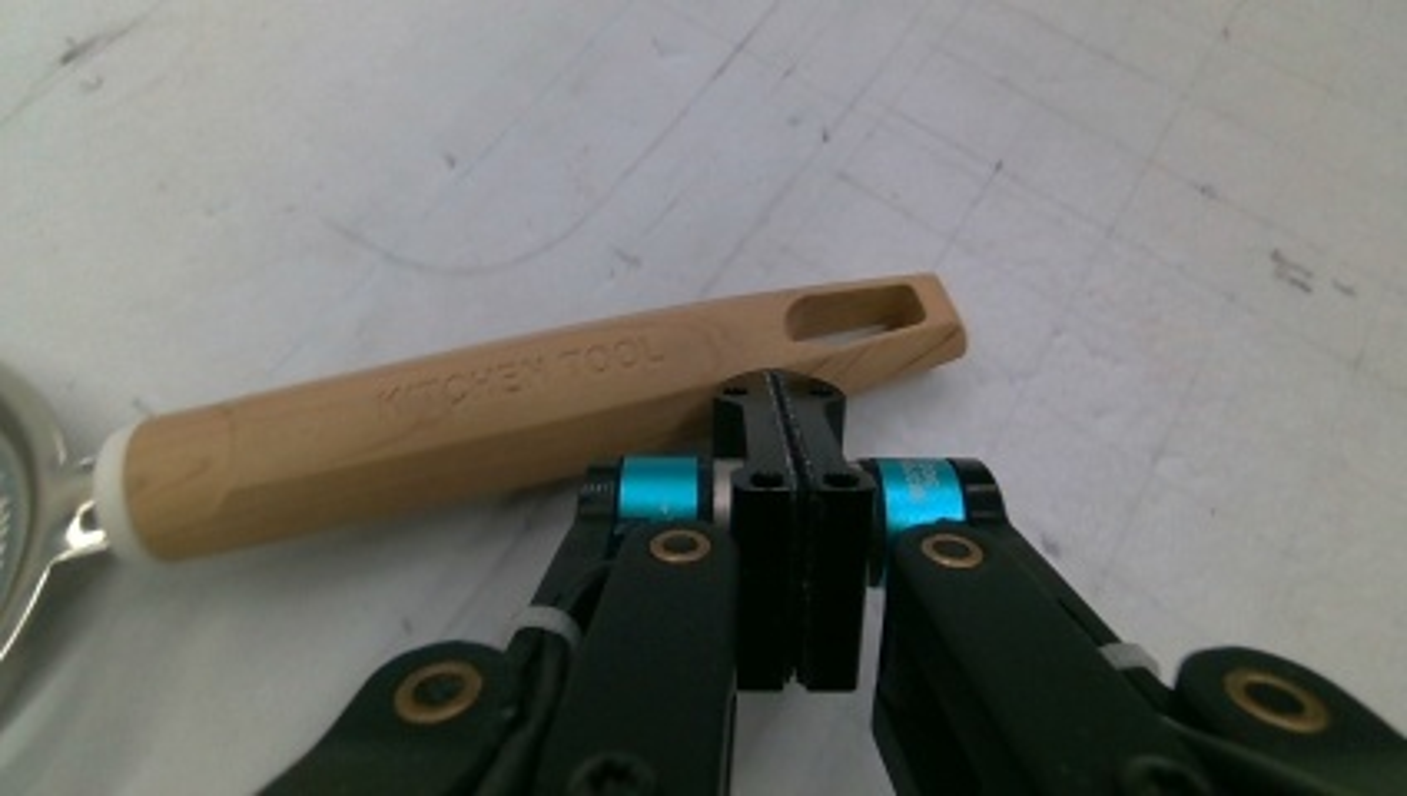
[request] The pale wooden handle less wide than 5 centimeters? Answer yes or no.
[reply] yes
[request] The pale wooden handle length? Report lengths in cm.
[reply] about 11.7 centimeters
